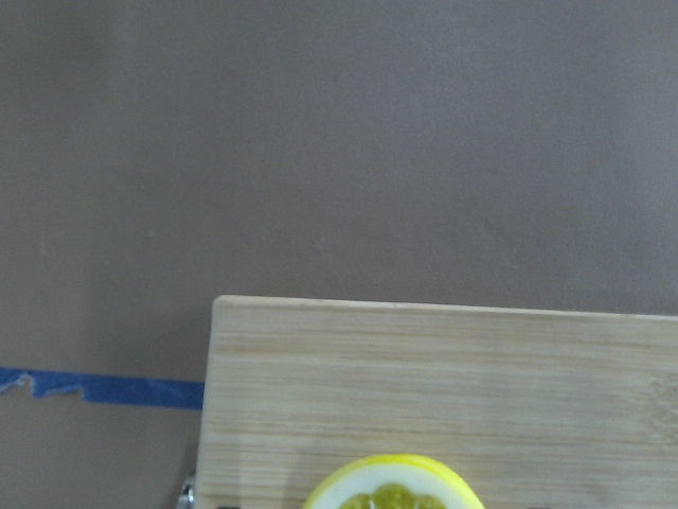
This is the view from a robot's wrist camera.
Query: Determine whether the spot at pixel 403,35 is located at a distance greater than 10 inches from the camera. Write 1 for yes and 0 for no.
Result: 0
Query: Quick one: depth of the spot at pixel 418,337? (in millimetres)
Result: approx. 171 millimetres
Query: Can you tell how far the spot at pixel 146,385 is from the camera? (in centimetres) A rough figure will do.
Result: approx. 19 centimetres
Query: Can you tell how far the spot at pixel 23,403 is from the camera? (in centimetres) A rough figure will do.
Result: approx. 18 centimetres
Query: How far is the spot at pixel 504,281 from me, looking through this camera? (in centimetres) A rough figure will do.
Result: approx. 19 centimetres
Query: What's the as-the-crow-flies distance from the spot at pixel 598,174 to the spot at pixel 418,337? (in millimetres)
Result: approx. 102 millimetres
